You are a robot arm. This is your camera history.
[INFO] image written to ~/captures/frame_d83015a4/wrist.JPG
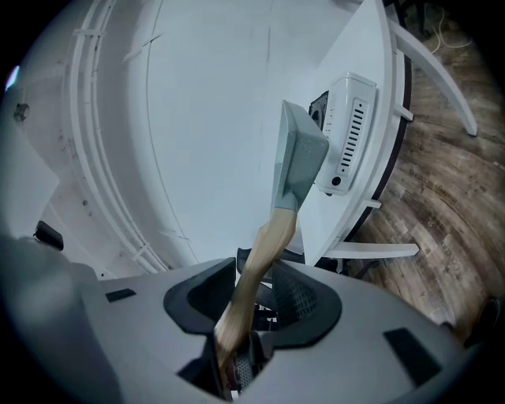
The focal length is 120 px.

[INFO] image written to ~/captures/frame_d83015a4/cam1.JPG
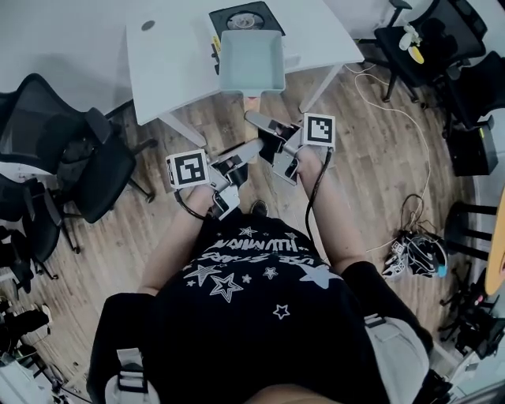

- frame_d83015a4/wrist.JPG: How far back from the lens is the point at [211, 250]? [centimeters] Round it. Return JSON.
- {"result_cm": 176}
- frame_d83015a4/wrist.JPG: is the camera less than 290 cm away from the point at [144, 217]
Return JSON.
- {"result": true}
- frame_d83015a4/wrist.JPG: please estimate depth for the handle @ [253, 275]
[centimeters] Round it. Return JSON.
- {"result_cm": 10}
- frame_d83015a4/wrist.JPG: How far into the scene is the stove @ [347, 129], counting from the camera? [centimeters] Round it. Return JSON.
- {"result_cm": 18}
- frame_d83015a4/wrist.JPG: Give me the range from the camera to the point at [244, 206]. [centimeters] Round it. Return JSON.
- {"result_cm": 112}
